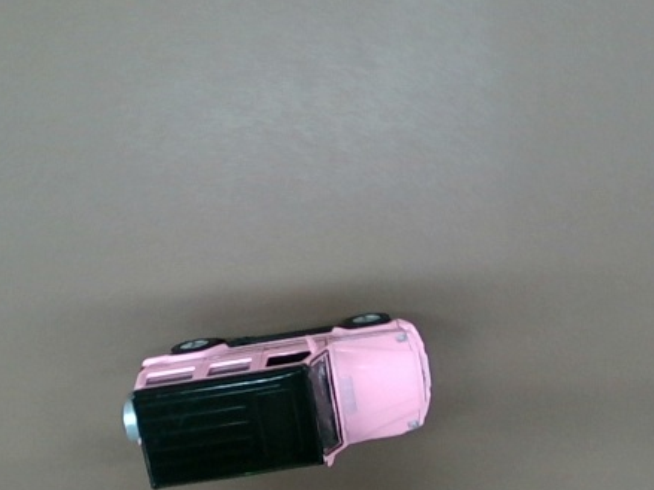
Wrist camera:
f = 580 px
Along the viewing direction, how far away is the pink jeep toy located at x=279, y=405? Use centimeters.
22.2 cm
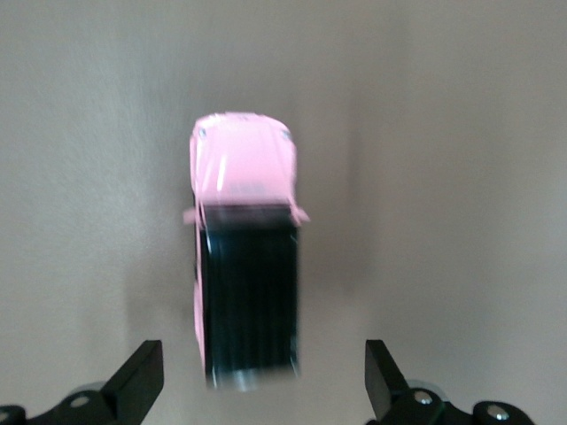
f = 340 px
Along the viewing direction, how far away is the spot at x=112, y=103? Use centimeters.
17.0 cm
